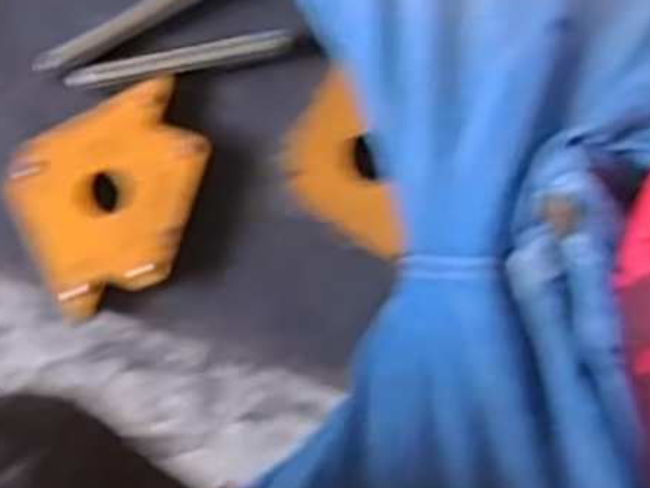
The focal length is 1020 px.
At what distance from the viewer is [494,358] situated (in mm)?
467

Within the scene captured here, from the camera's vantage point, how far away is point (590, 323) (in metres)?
0.445

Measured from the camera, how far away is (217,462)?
96.2cm

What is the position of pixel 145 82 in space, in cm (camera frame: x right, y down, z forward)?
(-10.7, -9.6, 60.1)

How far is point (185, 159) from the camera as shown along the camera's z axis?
58.6 centimetres

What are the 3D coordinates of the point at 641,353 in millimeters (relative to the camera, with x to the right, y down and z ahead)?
(118, 41, 397)

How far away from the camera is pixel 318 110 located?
59.5cm

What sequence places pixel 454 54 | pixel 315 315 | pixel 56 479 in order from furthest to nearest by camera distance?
1. pixel 315 315
2. pixel 454 54
3. pixel 56 479

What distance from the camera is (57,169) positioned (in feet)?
1.940

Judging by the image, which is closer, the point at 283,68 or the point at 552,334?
the point at 552,334

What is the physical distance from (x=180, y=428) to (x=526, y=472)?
1.877 feet

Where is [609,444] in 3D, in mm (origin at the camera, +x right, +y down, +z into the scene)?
(118, 83, 442)

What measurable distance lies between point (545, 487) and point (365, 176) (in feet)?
0.716

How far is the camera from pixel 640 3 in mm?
472

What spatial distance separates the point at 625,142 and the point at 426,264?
0.105 meters

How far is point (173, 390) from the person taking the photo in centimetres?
97.9

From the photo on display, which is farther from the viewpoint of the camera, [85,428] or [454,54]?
[454,54]

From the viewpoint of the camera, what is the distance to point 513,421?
1.502 feet

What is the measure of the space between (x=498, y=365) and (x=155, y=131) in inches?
9.89

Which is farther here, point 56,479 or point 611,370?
point 611,370

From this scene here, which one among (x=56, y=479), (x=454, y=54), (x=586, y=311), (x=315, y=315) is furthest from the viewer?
(x=315, y=315)

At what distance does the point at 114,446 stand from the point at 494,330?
0.180 m
